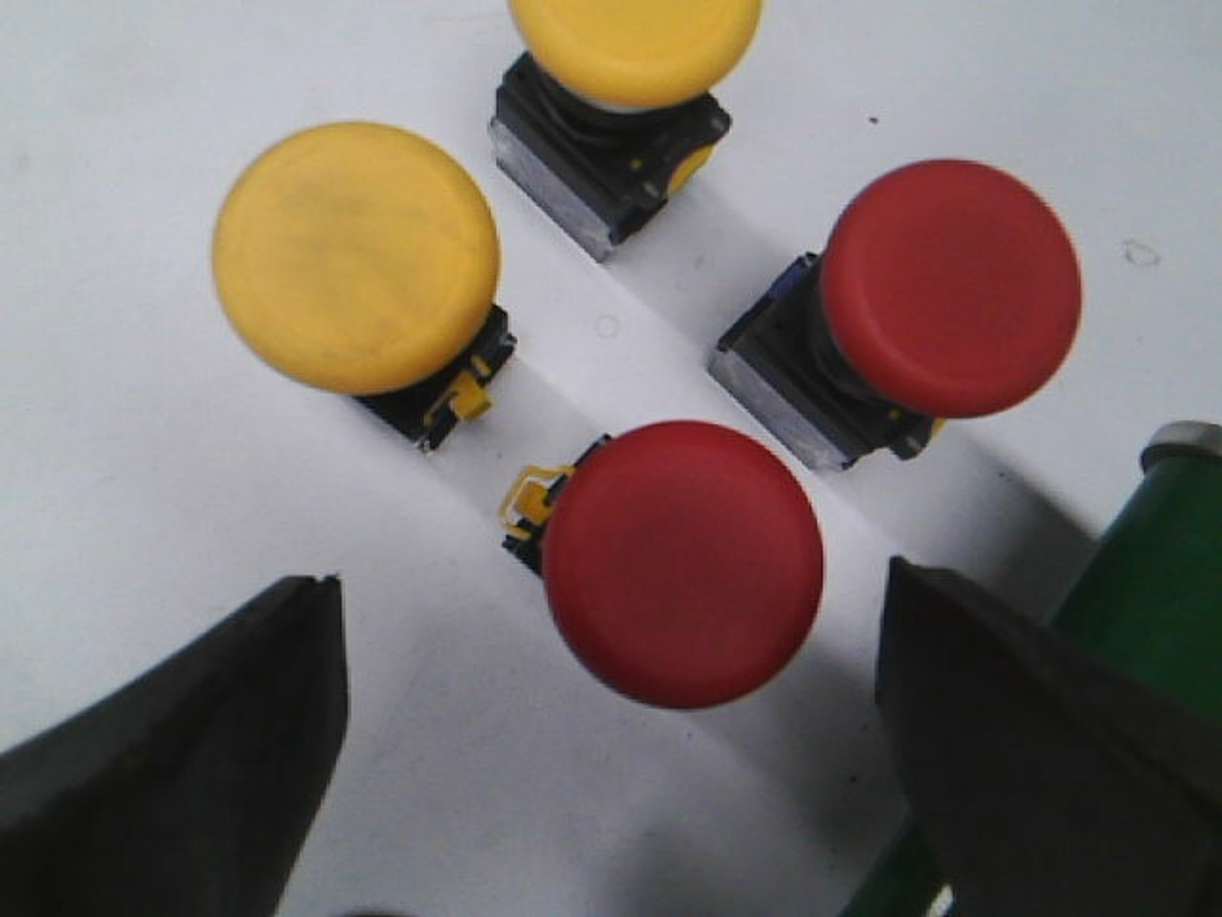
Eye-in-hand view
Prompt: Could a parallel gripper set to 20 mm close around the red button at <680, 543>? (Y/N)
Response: N

